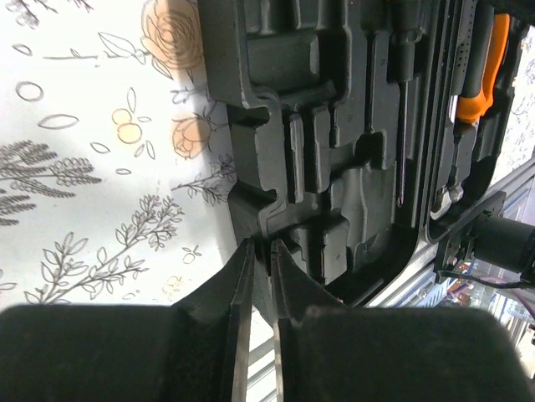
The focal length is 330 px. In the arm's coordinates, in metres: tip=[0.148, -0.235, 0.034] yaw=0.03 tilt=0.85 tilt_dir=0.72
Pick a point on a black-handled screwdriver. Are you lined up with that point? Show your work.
Black-handled screwdriver: pixel (402, 38)
Going straight down, the gripper lands at: (230, 228)
Error right in the picture ~ 0.093 m
Error up in the picture ~ 0.091 m
Picture right, in the arm's axes = (cos(yaw), sin(yaw)) = (cos(0.03), sin(0.03)) = (1.000, 0.030)
Picture up, in the arm's axes = (-sin(yaw), cos(yaw)) = (-0.030, 1.000)
Move = error right * picture right + error up * picture up = 0.093 * (1.000, 0.030) + 0.091 * (-0.030, 1.000) = (0.090, 0.094) m
New position = tip + move = (0.148, -0.235) + (0.090, 0.094) = (0.238, -0.141) m
Length of the move = sqrt(0.090**2 + 0.094**2) = 0.130 m
Lined up (within 0.02 m)? 0.130 >= 0.02, so no
